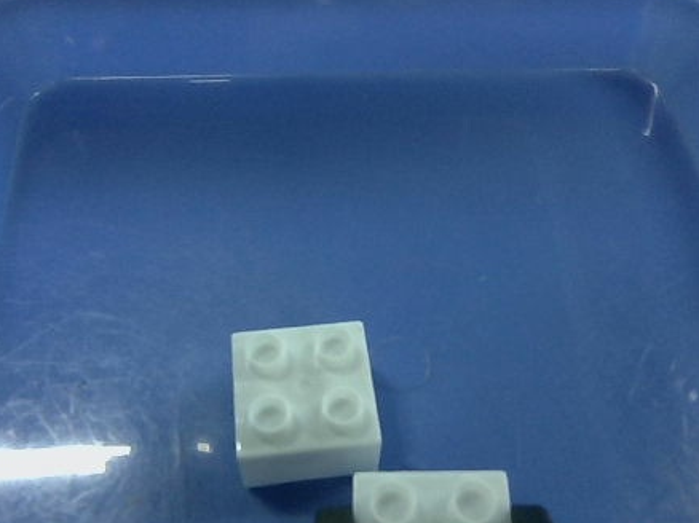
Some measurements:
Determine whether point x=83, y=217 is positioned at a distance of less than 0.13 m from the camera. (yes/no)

No

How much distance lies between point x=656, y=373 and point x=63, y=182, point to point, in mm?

183 mm

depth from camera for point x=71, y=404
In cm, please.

18.9 cm

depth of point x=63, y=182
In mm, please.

232 mm

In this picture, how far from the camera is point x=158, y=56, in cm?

25.6 cm

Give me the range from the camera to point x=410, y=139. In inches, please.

9.8 in

